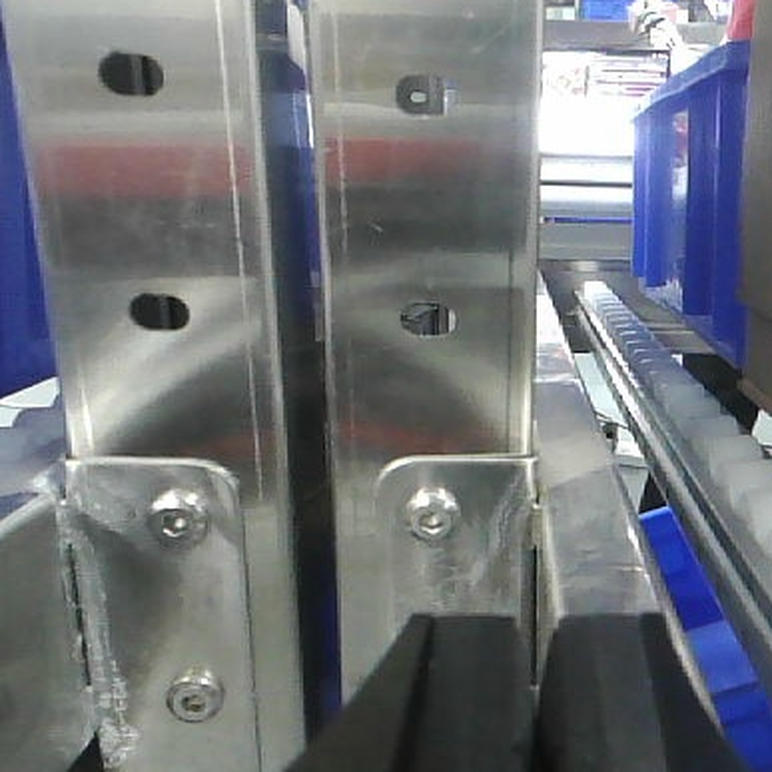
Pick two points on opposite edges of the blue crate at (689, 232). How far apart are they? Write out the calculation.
Real size ~ 16.3 cm
Opposite edges: (688, 323), (692, 66)
Size in the image = sqrt((692 - 688)**2 + (323 - 66)**2) = 257 px
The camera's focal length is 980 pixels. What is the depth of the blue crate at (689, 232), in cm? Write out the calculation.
Depth = focal length * real size / size in the image = 980 * 16.3 / 257 = 62.2 cm
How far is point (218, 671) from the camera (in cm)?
25.0
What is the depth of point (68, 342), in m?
0.220
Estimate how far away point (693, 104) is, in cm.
61.7
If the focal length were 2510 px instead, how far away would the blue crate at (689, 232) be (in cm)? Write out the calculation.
Depth = focal length * real size / size in the image = 2510 * 16.3 / 257 = 159.2 cm
